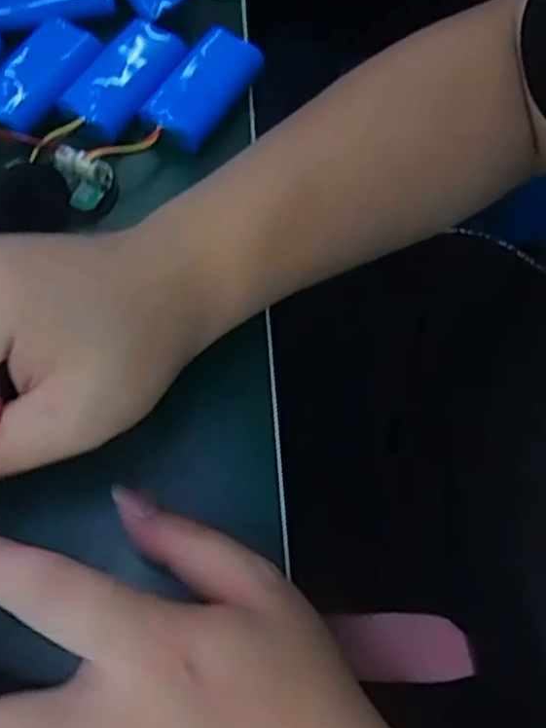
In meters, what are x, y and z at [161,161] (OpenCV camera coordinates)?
(-0.057, -0.104, 0.363)

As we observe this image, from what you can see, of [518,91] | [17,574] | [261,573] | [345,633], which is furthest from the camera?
[345,633]

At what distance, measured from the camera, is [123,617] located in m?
0.23

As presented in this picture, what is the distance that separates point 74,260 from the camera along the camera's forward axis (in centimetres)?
24.0

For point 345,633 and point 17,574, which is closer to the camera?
point 17,574

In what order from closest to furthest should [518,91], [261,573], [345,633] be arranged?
[261,573], [518,91], [345,633]

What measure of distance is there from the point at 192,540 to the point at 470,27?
0.26m

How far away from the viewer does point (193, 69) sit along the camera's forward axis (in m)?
0.35

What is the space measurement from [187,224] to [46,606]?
0.458 ft

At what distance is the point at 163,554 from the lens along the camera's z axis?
0.27 meters

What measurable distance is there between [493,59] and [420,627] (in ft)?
0.92

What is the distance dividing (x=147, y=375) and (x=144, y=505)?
5.1 centimetres

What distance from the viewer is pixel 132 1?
365 millimetres

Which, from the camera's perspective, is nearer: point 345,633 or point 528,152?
point 528,152

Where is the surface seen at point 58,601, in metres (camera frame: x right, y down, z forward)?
(-0.064, 0.069, 0.231)

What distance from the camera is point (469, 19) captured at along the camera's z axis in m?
0.34

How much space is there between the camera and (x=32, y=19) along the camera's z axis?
35.2cm

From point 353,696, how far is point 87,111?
265 millimetres

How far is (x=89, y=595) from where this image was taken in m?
0.23

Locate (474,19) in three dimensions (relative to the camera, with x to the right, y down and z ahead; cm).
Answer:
(9.5, -16.4, 33.6)

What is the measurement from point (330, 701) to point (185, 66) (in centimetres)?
27.7

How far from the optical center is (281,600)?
0.27 meters
